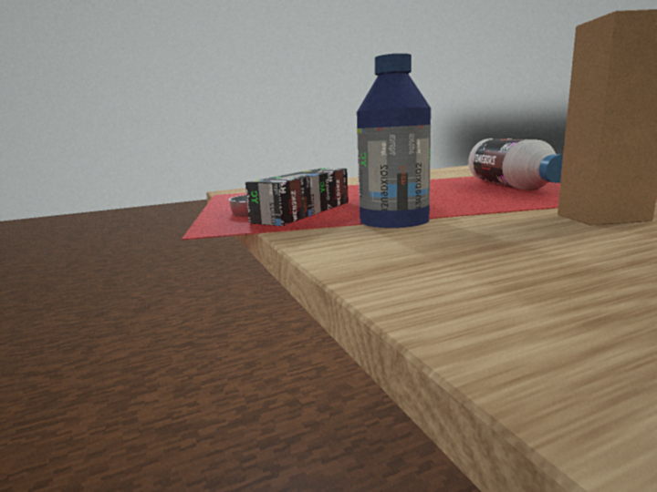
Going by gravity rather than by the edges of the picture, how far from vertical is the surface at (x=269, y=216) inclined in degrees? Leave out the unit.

0

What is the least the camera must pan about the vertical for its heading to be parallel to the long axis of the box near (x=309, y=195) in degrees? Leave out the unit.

32

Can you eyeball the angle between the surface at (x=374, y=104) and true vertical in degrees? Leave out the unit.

34

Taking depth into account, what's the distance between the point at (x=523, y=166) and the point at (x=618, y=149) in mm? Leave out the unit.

160

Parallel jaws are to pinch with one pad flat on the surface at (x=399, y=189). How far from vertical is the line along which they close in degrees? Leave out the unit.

90

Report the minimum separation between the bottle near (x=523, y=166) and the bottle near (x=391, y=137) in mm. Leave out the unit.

158

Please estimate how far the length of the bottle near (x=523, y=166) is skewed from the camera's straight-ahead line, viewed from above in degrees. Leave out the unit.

6

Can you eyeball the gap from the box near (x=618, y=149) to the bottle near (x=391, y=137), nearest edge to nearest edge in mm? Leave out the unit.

113

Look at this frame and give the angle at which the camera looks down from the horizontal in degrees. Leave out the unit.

15

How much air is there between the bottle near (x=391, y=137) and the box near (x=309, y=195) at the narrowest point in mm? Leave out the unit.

54

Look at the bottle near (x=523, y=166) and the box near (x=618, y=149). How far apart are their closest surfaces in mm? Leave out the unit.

82

